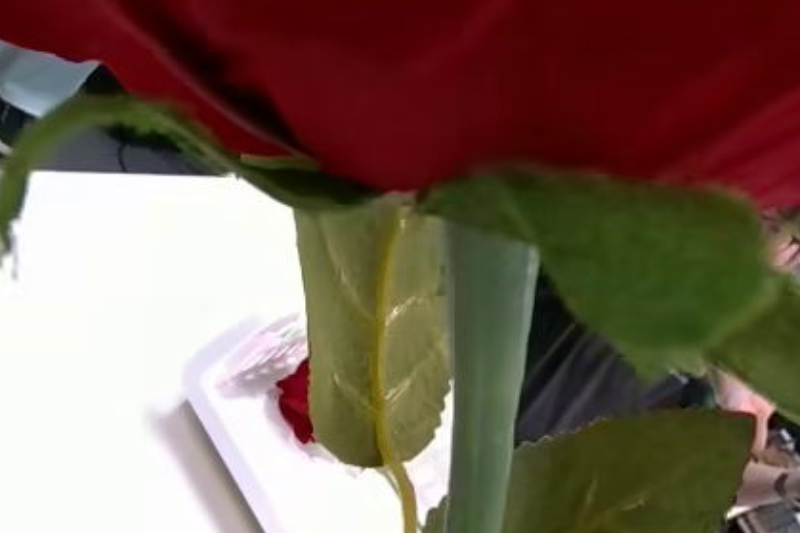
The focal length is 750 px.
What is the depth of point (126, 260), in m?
0.67
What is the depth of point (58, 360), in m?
0.55
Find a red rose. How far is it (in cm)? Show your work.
Position in the image: (293, 396)
Edge pixels: (293, 374), (298, 441)
Span in the image = sqrt((298 - 293)^2 + (441 - 374)^2) = 67 px
Physical span ≈ 6.4 cm
Distance from the camera = focal length * physical span / span in the image = 750 * 6.4 / 67 = 71.6 cm
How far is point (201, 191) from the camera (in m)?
0.83
